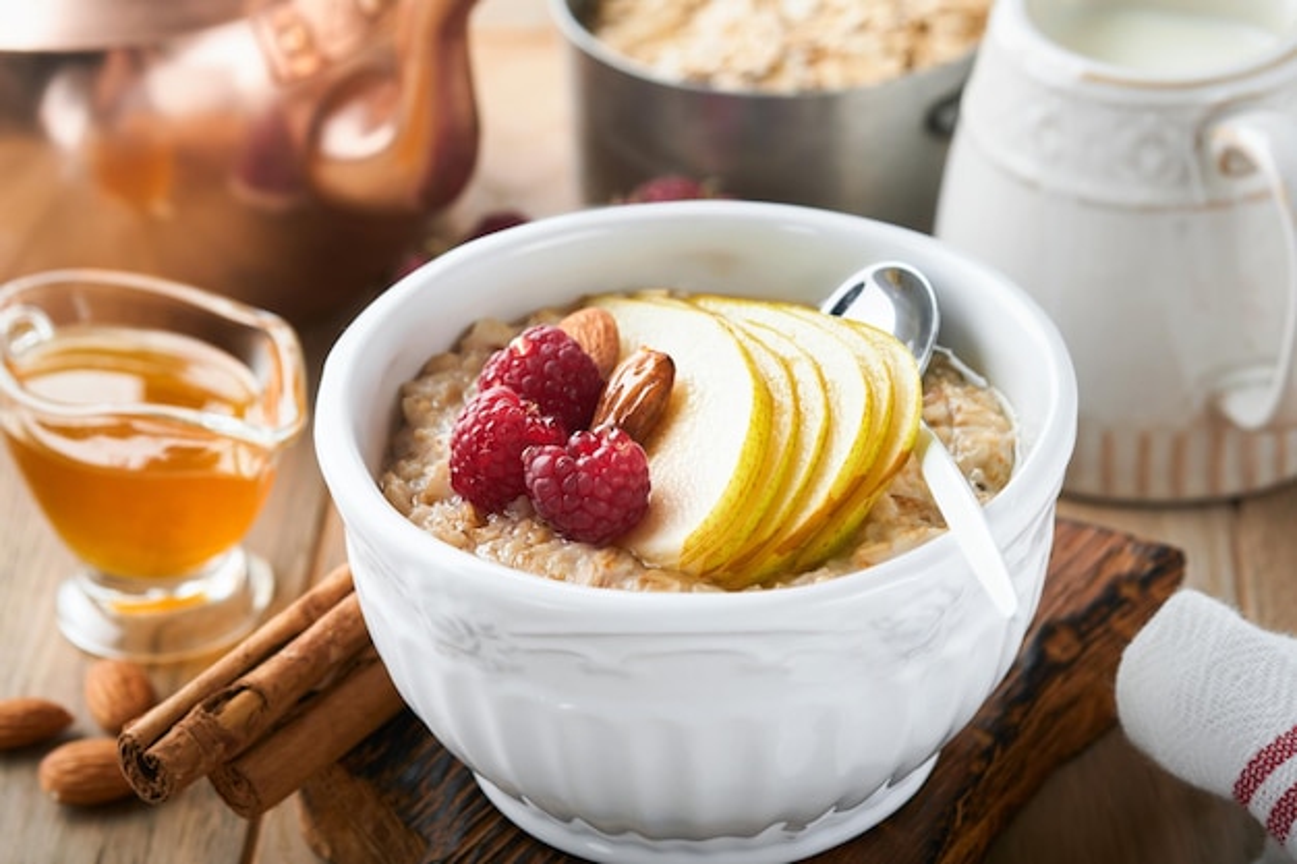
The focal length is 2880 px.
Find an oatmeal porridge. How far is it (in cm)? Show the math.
Position in the image: (618, 566)
Opposite edges: (382, 479), (1010, 473)
Size in the image = sqrt((1010 - 382)^2 + (479 - 473)^2) = 628 px
Physical size ≈ 11.4 cm
Depth = focal length * physical size / size in the image = 2880 * 11.4 / 628 = 52.3 cm
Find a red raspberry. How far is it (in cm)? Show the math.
Position in the image: (589, 483)
Opposite edges: (527, 483), (647, 483)
Size in the image = 647 - 527 = 120 px
Physical size ≈ 2.1 cm
Depth = focal length * physical size / size in the image = 2880 * 2.1 / 120 = 50.4 cm
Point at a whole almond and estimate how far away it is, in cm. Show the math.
Position in the image: (83, 773)
Opposite edges: (38, 771), (125, 775)
Size in the image = sqrt((125 - 38)^2 + (775 - 771)^2) = 87 px
Physical size ≈ 1.8 cm
Depth = focal length * physical size / size in the image = 2880 * 1.8 / 87 = 59.6 cm
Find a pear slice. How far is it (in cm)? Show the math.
Position in the image: (840, 436)
Opposite edges: (784, 570), (823, 315)
Size in the image = sqrt((823 - 784)^2 + (570 - 315)^2) = 258 px
Physical size ≈ 4.5 cm
Depth = focal length * physical size / size in the image = 2880 * 4.5 / 258 = 50.2 cm
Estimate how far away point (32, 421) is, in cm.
61.4
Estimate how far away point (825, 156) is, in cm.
72.3
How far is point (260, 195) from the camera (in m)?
0.692
